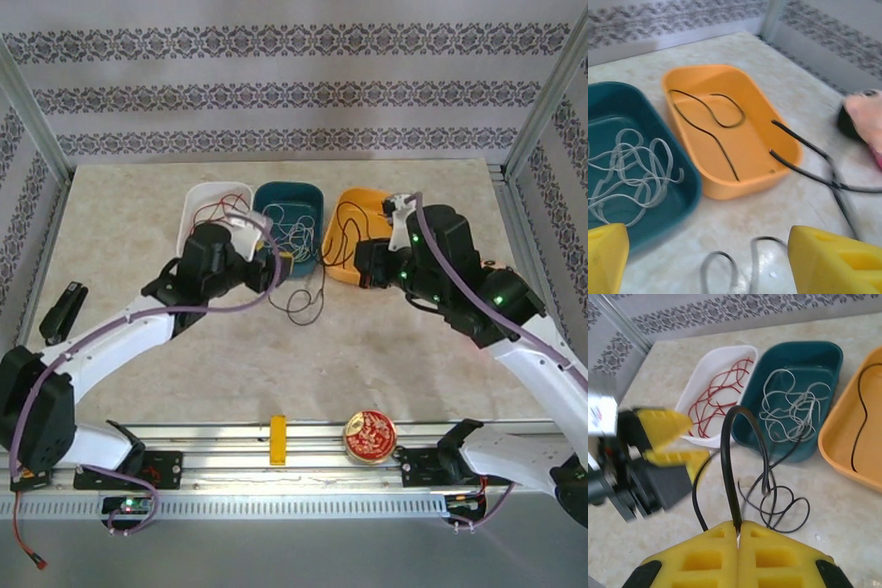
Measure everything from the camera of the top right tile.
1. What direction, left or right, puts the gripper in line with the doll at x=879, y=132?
right
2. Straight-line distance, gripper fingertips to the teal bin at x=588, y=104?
340 millimetres
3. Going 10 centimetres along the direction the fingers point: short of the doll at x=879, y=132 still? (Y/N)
Y
